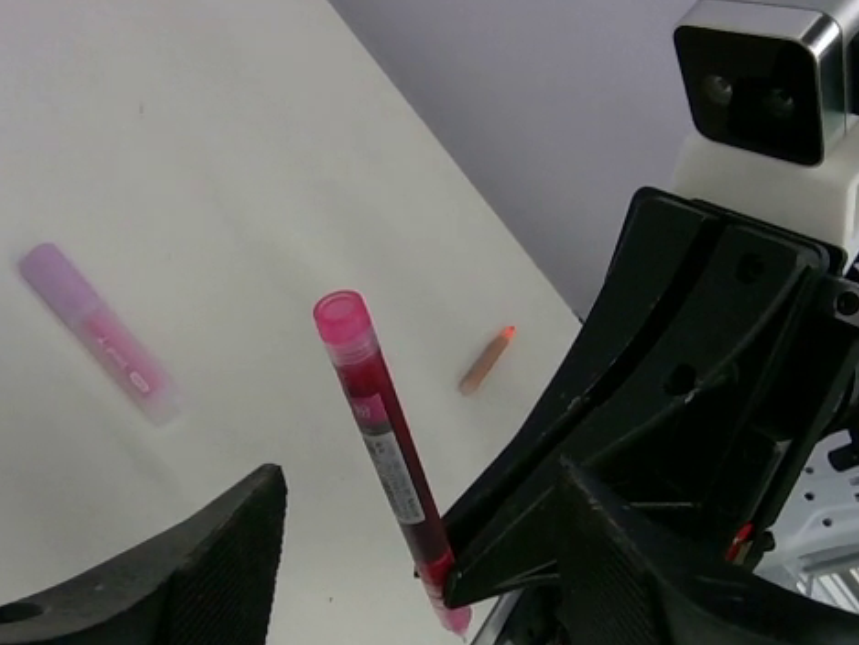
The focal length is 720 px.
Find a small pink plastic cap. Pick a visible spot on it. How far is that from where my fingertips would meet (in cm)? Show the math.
Where the fingertips would meet: pixel (412, 477), depth ≈ 14.9 cm
Small pink plastic cap: pixel (343, 321), depth ≈ 12.6 cm
Forward = object depth - fingertip depth = 12.6 - 14.9 = -2.3 cm
Right of the fingertips ≈ -1.2 cm
Down from the fingertips ≈ -3.0 cm
Distance = sqrt(forward^2 + right^2 + down^2) = sqrt((-2.3)^2 + (-1.2)^2 + (-3.0)^2) = 4.0 cm
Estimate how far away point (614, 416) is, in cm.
18.6
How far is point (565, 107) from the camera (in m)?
0.70
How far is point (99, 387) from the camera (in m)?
0.39
